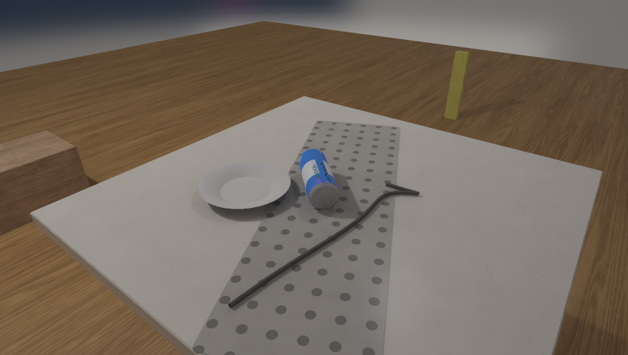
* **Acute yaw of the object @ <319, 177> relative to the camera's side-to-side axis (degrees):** 81
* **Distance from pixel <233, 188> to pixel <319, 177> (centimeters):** 16.9
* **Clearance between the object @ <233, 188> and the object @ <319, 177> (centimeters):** 2.2
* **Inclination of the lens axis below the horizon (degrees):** 31
